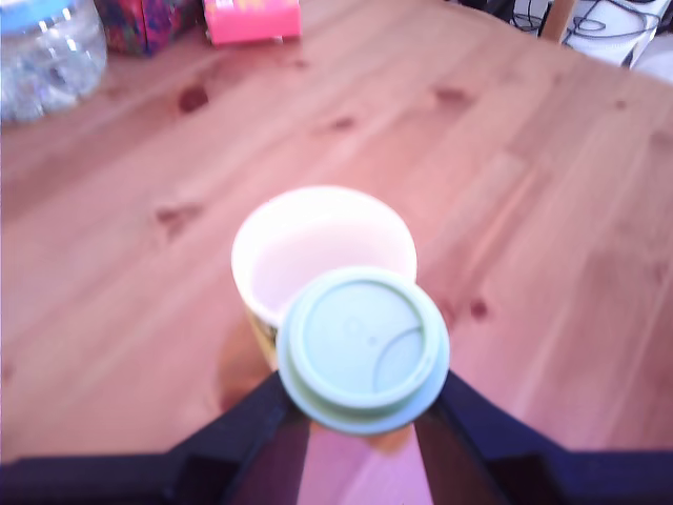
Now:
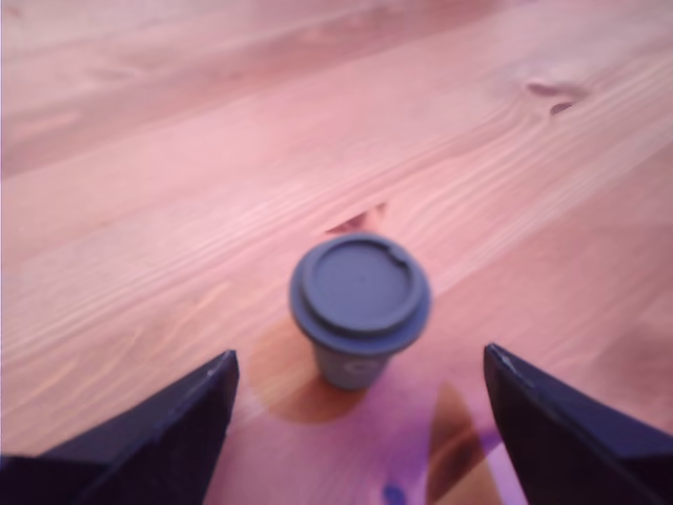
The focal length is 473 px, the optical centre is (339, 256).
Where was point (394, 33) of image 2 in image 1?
[56, 183]
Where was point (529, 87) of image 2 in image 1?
[157, 216]
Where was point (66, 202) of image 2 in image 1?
out of view
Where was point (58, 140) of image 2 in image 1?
out of view
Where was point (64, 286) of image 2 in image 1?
out of view
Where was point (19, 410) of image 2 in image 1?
out of view
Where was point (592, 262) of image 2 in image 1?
[157, 371]
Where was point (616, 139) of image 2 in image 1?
[211, 251]
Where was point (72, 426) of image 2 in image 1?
out of view
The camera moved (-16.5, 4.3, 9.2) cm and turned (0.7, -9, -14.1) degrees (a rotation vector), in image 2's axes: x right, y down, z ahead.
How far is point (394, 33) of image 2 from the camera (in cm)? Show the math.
Same point in image 1: (56, 183)
Lens distortion: small
With the camera's turn undone = (56, 183) rotated by (-0.7, 9, 14.1) degrees = (172, 141)
Disparity in x = 172 − 394 = -222 px
Pixels from centre = 172 − 339 = -167 px
Depth = (focal length × move right − pixels from centre × move ahead) ÷ disparity = (473 × (-16.5) − (-167) × 9.2) ÷ (-222) = (-7804.5 − (-1536.4)) ÷ (-222) = -6268.1 ÷ (-222) = 28.2 cm
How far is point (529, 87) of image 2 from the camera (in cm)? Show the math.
Same point in image 1: (157, 216)
Lens distortion: small
With the camera's turn undone = (157, 216) rotated by (-0.7, 9, 14.1) degrees = (251, 191)
Disparity in x = 251 − 529 = -278 px
Pixels from centre = 251 − 339 = -88 px
Depth = (focal length × move right − pixels from centre × move ahead) ÷ disparity = (473 × (-16.5) − (-88) × 9.2) ÷ (-278) = (-7804.5 − (-809.6)) ÷ (-278) = -6994.9 ÷ (-278) = 25.2 cm
